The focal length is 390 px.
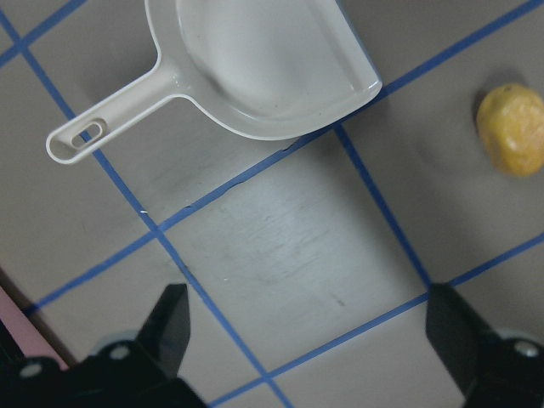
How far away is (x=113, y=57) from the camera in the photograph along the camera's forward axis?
426 millimetres

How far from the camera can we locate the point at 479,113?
1.284 ft

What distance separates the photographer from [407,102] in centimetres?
41.6

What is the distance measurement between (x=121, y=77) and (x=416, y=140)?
32.8 cm

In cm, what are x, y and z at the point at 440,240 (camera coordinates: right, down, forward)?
(18.6, 4.2, 44.3)

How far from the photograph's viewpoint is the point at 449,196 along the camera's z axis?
0.434 m

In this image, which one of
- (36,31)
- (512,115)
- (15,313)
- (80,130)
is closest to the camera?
(512,115)

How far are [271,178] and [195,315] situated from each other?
19.0cm

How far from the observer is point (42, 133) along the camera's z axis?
1.445 ft

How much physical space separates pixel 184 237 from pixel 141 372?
1.231ft

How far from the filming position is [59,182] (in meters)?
0.450

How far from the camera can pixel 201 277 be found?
47.1cm

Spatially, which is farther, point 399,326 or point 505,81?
point 399,326

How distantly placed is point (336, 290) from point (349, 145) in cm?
16.7

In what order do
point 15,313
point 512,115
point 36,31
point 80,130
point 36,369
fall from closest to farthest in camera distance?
1. point 36,369
2. point 512,115
3. point 80,130
4. point 36,31
5. point 15,313

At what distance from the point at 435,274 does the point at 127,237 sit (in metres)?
0.360

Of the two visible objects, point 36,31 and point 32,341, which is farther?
point 32,341

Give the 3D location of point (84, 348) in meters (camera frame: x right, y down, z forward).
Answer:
(-0.238, 0.182, 0.489)

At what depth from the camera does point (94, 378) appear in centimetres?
9.0

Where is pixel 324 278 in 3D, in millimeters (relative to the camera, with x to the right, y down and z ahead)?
(56, 88, 456)

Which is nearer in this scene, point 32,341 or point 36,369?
point 36,369

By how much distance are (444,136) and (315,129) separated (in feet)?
0.476

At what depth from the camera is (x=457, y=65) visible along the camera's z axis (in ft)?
1.336
